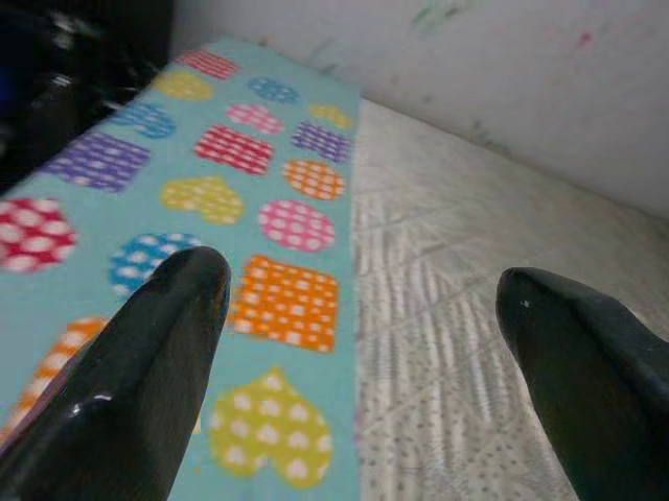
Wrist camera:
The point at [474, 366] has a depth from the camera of 59.2 cm.
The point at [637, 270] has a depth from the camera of 106.6 cm.
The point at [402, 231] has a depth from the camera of 79.1 cm.
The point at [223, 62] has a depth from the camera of 104.1 cm.
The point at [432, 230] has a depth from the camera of 83.3 cm.
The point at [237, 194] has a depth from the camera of 68.0 cm.
